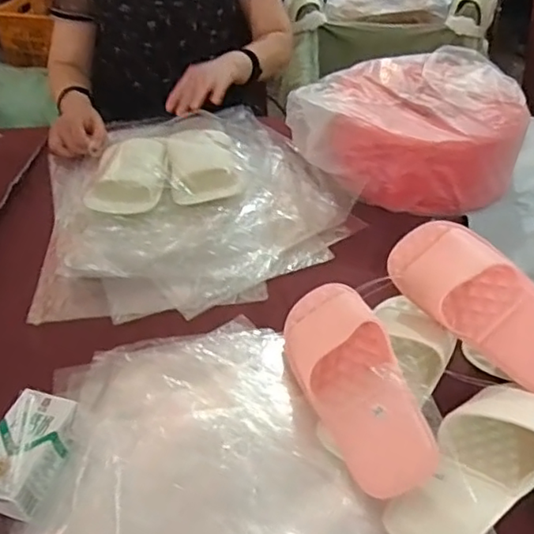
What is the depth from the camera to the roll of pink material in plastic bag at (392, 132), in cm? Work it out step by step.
Opposite edges: (285, 122), (529, 122)
Physical size parallel to the image plane ≈ 36.9 cm
Size in the image = 529 - 285 = 244 px
Focal length ≈ 590 px
Depth = focal length × physical size / size in the image = 590 × 36.9 / 244 = 89.2 cm
